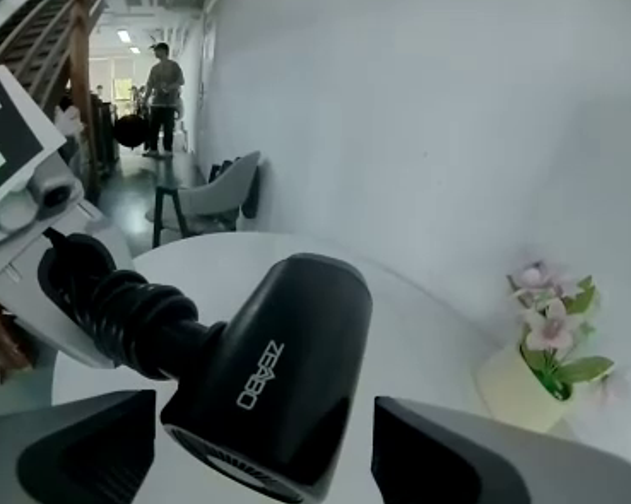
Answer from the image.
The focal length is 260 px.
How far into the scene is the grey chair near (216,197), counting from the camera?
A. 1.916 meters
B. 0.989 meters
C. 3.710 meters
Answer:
B
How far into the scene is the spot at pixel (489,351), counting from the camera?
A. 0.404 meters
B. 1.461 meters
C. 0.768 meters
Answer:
A
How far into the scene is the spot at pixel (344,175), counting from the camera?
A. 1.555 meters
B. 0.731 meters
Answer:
B
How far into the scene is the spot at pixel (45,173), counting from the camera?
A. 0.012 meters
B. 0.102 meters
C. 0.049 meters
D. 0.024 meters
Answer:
B
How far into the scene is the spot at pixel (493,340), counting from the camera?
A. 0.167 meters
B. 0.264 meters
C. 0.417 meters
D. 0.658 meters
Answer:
C
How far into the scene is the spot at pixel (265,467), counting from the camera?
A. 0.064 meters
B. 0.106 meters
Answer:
A
